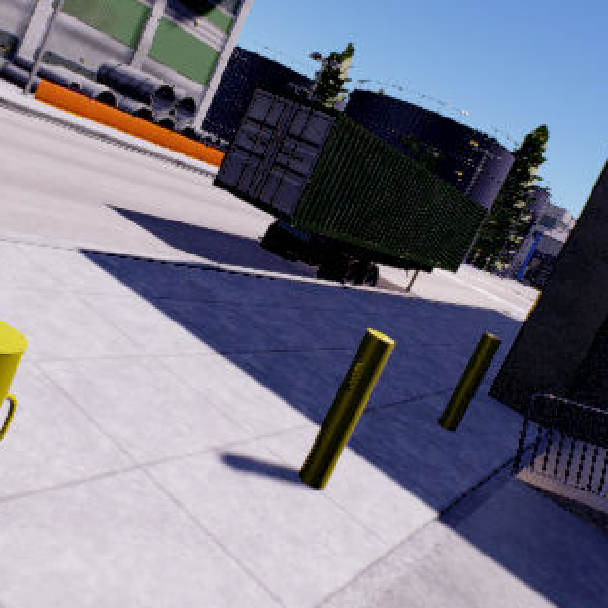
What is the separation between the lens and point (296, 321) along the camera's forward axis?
915cm

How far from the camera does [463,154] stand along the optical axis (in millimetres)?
59114

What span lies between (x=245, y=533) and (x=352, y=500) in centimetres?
123

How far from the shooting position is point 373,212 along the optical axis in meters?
14.8

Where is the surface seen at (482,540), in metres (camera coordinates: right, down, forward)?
(1.37, 1.81, 5.26)

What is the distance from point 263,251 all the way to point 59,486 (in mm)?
12784

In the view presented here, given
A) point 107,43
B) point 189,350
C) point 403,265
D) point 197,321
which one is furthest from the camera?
point 107,43

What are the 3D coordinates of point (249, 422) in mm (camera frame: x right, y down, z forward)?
(-466, 930, 5168)

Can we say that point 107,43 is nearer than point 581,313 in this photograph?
No

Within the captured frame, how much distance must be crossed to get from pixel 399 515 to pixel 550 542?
1808mm

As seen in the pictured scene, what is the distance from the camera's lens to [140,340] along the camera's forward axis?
5709 mm

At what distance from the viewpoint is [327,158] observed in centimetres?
1214

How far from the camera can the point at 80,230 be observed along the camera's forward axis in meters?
9.60

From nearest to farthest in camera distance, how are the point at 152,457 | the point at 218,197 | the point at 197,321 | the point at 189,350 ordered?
the point at 152,457
the point at 189,350
the point at 197,321
the point at 218,197

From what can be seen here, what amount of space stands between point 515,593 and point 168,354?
10.7 feet

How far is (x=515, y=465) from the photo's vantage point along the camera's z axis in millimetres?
7271

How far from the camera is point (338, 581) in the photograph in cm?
375

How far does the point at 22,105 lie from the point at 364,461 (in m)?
21.8

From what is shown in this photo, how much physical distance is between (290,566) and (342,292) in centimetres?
1007

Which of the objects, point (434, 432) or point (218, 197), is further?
point (218, 197)

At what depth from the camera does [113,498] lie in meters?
3.45

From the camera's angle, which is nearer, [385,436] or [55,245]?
[385,436]

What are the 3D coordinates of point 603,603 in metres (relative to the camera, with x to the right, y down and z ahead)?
(2.24, 2.22, 5.23)
